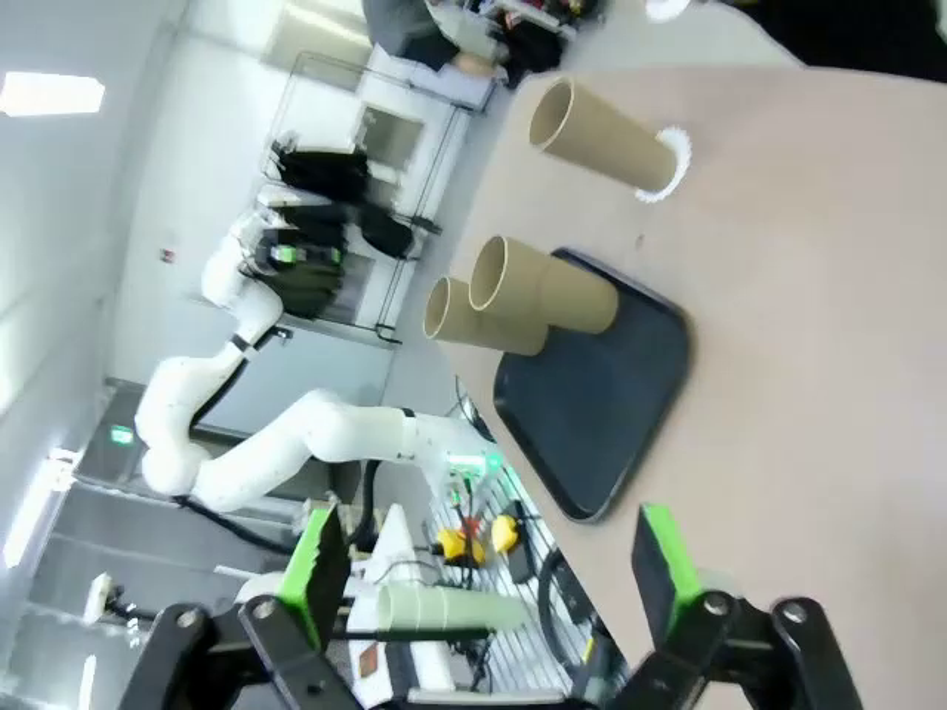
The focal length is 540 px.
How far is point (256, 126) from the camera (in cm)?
355.2
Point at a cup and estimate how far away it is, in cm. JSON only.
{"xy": [521, 284], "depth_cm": 54.1}
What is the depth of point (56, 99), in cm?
178.9
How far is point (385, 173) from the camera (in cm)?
403.9
